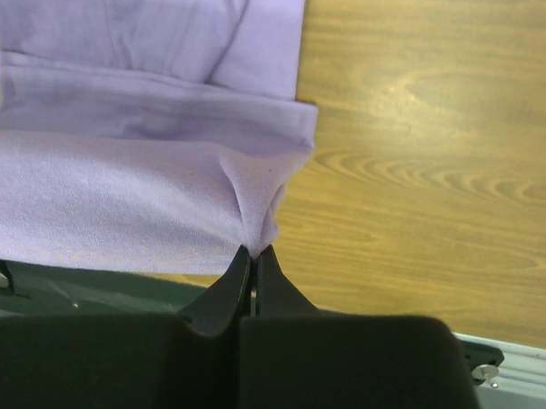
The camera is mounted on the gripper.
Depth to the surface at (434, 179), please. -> It's about 29.6 centimetres away.
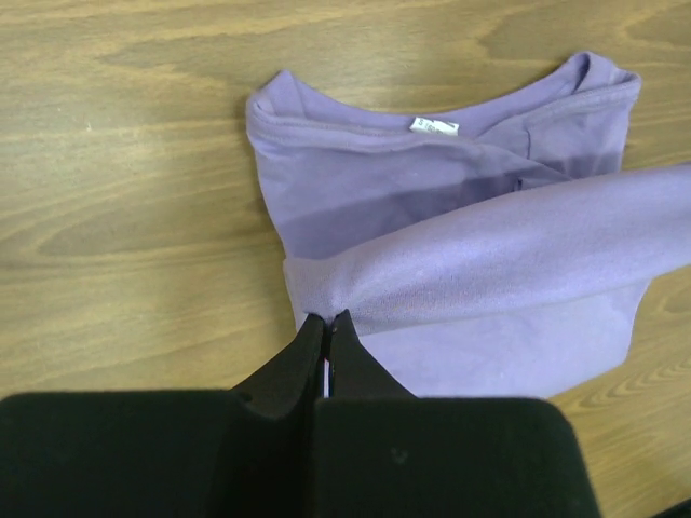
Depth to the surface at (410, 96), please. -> It's about 22.7 centimetres away.
